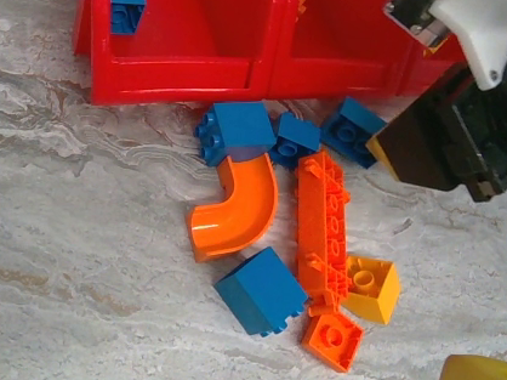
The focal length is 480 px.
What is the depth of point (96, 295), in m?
0.271
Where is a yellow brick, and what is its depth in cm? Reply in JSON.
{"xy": [375, 287], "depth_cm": 30.6}
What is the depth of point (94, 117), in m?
0.311
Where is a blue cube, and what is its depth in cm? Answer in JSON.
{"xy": [262, 293], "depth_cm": 27.3}
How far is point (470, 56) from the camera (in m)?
0.247
